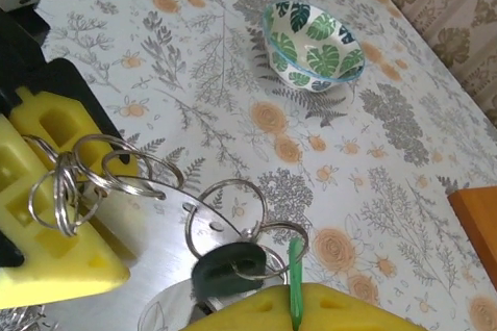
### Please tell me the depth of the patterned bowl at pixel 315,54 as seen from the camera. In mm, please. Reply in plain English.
The patterned bowl at pixel 315,54 appears at a camera distance of 489 millimetres.

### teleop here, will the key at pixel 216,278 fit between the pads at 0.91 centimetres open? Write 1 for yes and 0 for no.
0

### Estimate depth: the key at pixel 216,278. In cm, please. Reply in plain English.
The camera is separated from the key at pixel 216,278 by 12.2 centimetres.

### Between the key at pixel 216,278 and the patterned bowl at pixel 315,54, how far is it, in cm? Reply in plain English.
Measured point to point, the patterned bowl at pixel 315,54 and the key at pixel 216,278 are 40.1 centimetres apart.

